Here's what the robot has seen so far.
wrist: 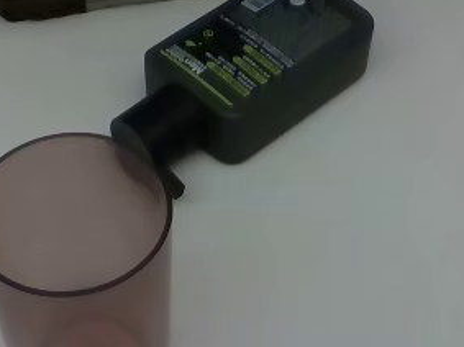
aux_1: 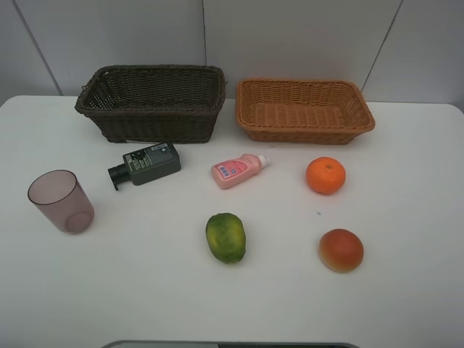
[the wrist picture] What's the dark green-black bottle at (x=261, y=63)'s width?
Close to 68 mm.
